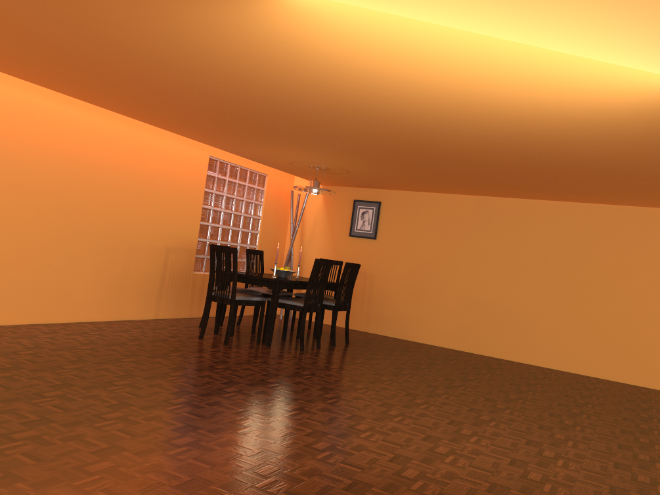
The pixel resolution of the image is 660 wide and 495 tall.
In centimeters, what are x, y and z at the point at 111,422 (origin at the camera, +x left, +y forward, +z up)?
(94, 250, -75)

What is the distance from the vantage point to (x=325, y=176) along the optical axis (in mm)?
6550

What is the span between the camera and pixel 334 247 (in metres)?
7.22

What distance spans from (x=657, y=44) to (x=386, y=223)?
16.2 ft

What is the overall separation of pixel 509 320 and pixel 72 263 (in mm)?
4291

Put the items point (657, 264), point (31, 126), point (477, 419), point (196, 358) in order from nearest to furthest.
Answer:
point (477, 419) < point (196, 358) < point (31, 126) < point (657, 264)

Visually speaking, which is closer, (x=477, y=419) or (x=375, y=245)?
(x=477, y=419)

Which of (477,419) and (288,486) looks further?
(477,419)

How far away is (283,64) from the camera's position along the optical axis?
2.80 m

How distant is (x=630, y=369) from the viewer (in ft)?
18.3

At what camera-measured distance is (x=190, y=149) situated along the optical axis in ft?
19.2

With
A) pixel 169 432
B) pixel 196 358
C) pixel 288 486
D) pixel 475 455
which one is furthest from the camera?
pixel 196 358

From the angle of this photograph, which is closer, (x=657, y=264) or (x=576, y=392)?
(x=576, y=392)

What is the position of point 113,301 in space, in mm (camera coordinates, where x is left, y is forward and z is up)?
(1938, 5216, -485)

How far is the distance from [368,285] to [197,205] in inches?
88.0

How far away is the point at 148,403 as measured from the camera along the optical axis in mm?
2852

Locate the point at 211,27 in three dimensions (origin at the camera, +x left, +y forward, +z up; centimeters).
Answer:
(49, 244, 92)

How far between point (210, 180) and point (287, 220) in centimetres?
157

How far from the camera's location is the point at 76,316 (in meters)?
4.90

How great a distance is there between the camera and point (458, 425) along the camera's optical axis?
3210 mm

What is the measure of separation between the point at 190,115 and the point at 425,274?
343 cm

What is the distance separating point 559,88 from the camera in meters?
2.60

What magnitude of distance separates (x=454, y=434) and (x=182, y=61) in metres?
2.37
